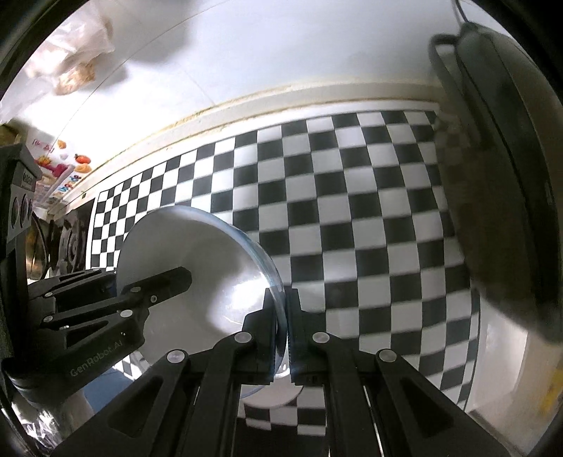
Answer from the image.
Measured in 3D, the distance from the spot at pixel (374, 245) to the spot at pixel (276, 160) is 19.5 cm.
The depth of the spot at pixel (118, 125) is 34.3 cm.
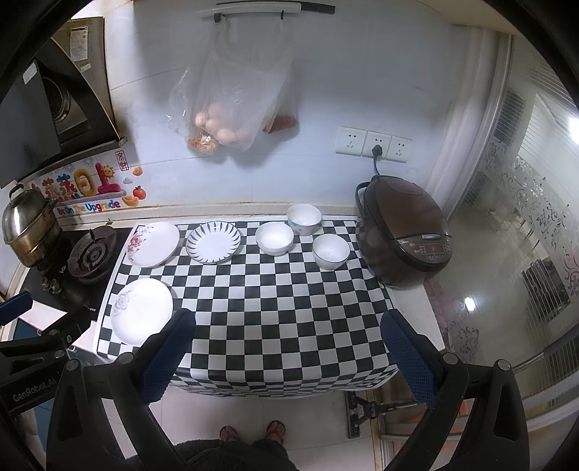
Measured in 3D, the distance from the spot at pixel (318, 339) to the spot at pixel (383, 222) is 32.7 cm.
The depth of the spot at pixel (318, 339) is 51.6 cm.
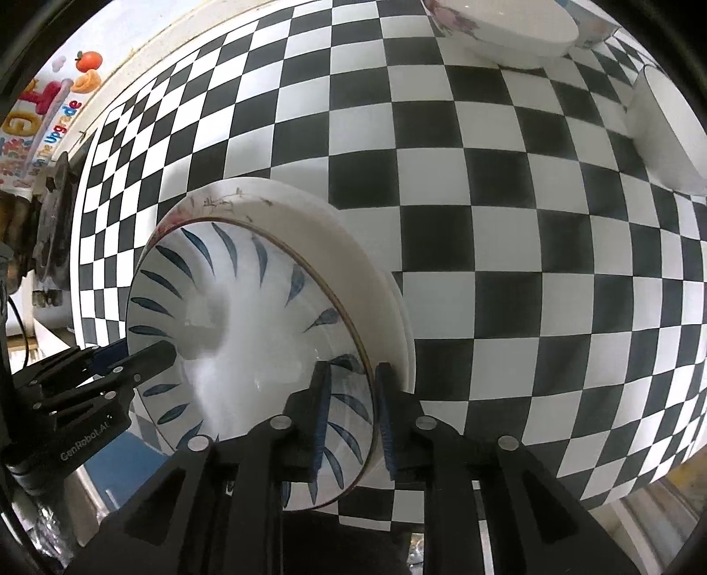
Measured in 3D, the distance from the spot at pixel (329, 517) to the spot at pixel (451, 413) is 14.4 cm.
The depth of the spot at pixel (367, 231) is 16.9 cm.
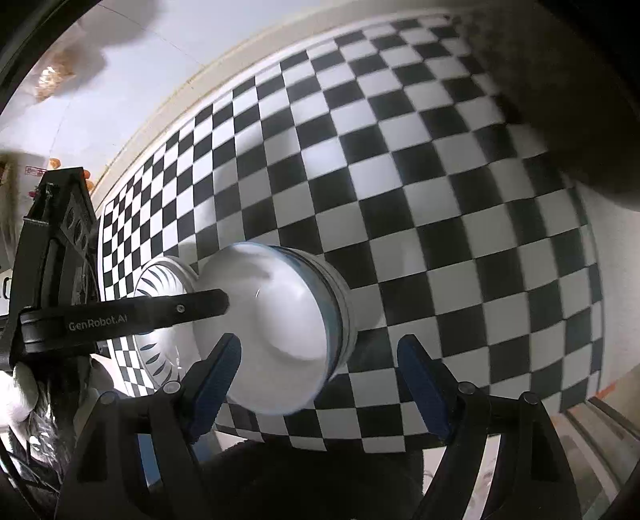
Measured in 3D, the distance from the spot at pixel (205, 214) to the spot at pixel (329, 137) is 18.6 cm.
The depth of the spot at pixel (329, 137) is 23.6 cm.
